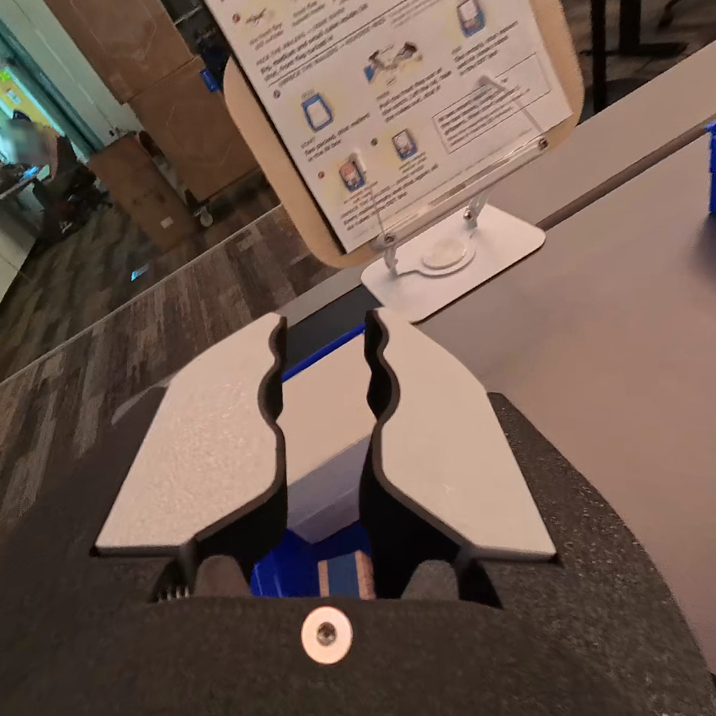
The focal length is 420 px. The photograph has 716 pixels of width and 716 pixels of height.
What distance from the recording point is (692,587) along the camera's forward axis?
295mm

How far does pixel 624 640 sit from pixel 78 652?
0.067m

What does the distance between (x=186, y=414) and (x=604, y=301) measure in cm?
48.5

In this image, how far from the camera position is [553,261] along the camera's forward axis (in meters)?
0.525

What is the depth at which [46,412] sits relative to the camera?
2.236 metres

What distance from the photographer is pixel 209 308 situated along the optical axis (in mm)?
2268

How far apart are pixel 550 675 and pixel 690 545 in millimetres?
344

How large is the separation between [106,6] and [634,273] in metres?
2.994

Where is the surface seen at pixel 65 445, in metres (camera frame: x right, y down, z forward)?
(-1.435, 0.422, 1.945)

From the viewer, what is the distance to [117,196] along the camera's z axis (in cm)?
276.5

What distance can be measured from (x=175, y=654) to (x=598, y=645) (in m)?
0.052

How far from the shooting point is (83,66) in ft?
13.845

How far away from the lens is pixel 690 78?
66.7 cm

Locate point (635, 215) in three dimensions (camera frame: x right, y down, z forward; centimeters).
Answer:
(33.5, -17.6, 52.6)

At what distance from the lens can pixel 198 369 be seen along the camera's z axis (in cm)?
9.7

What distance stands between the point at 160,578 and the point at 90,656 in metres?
0.012

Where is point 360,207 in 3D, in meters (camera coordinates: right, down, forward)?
(0.000, -0.158, 0.430)

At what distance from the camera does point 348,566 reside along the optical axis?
0.339 metres
